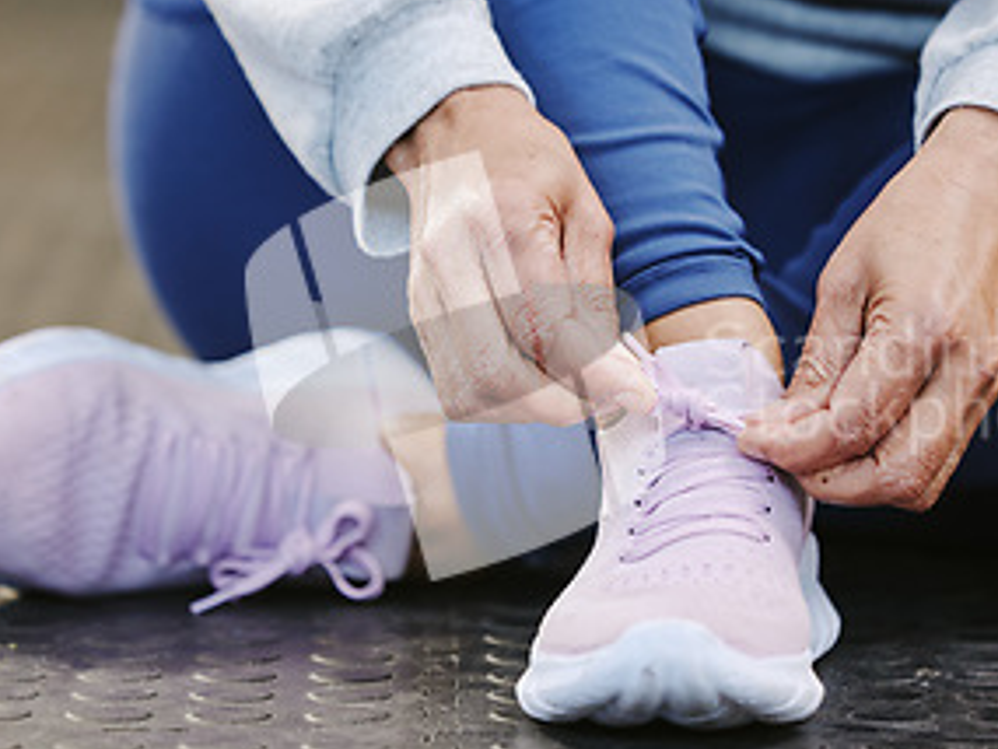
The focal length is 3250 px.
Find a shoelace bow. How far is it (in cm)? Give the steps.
Position in the image: (253, 509)
Opposite edges: (169, 491), (383, 568)
Apparent span = √((383 - 169)² + (568 - 491)²) = 227 px
Real span ≈ 10.5 cm
Depth = focal length × real span / apparent span = 3250 × 10.5 / 227 = 150.3 cm
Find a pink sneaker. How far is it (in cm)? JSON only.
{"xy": [152, 474], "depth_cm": 149.6}
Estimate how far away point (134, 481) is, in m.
1.49
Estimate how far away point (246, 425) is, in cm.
153.0
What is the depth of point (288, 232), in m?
1.54
